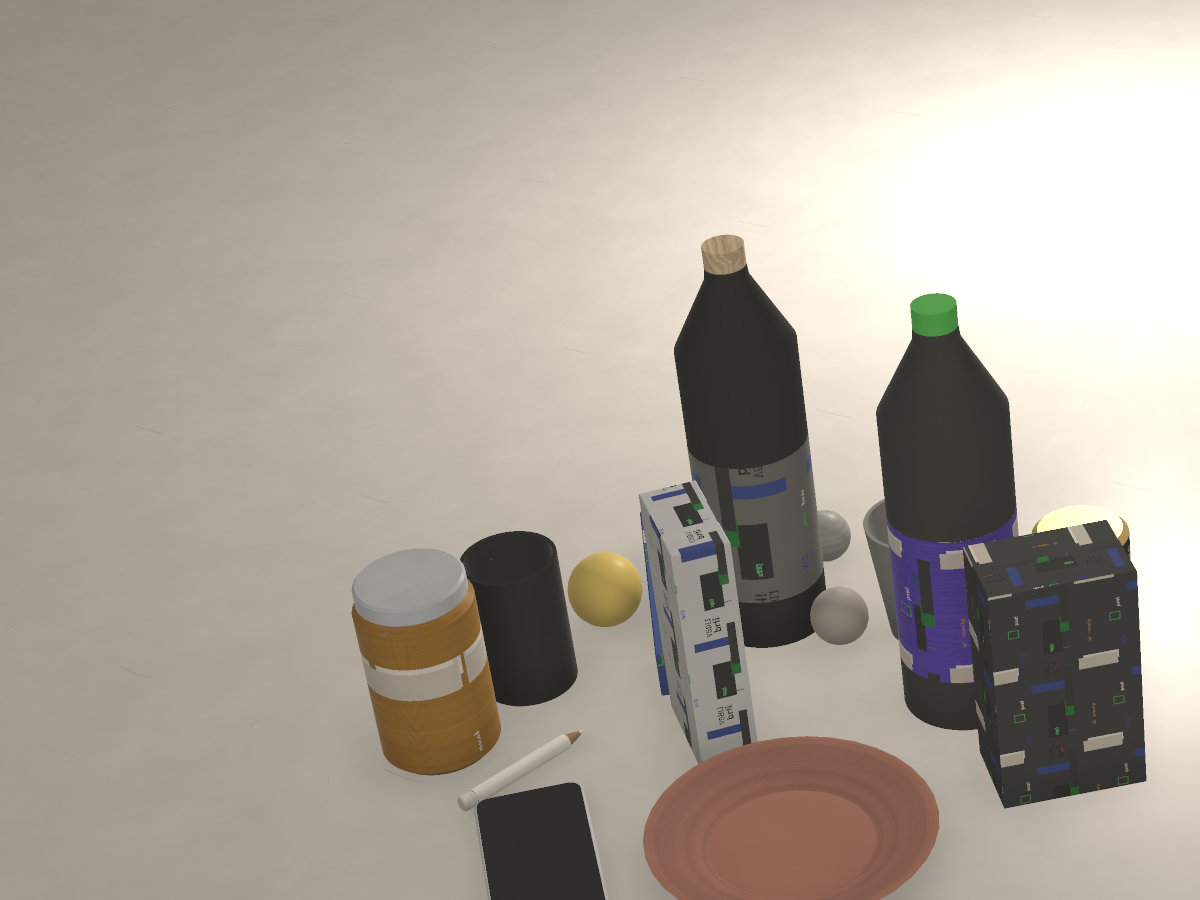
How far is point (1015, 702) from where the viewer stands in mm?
1690

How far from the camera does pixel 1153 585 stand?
1931 mm

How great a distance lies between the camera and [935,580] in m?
1.754

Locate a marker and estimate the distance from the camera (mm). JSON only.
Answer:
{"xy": [517, 770], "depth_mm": 1828}

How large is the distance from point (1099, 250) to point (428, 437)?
2.120 feet

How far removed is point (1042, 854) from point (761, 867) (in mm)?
182

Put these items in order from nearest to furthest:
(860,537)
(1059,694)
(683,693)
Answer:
(1059,694), (683,693), (860,537)

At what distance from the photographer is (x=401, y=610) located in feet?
5.844

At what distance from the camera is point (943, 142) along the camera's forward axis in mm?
2661

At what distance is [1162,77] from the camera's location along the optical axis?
2725 mm

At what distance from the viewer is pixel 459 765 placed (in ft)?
6.053

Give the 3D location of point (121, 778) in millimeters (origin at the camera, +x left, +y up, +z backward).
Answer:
(349, -239, -1903)

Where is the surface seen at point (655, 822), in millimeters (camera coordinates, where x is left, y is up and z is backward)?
(-37, -249, -1745)

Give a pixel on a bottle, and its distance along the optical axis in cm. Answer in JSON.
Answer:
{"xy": [752, 444], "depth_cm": 184.5}

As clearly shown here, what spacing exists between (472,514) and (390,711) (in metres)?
0.356

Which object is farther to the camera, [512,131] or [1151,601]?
[512,131]

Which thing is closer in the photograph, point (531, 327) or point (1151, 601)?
point (1151, 601)

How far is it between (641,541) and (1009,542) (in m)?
0.449

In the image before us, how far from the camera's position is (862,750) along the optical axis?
178.1 cm
